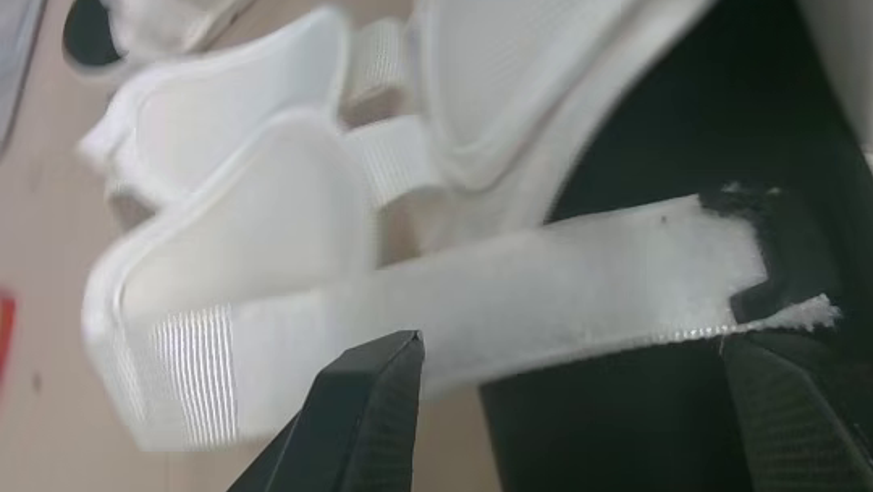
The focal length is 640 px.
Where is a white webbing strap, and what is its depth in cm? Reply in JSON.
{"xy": [594, 285], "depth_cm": 10.3}
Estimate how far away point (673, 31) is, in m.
0.090
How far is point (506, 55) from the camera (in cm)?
10.9
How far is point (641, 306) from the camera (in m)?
0.100
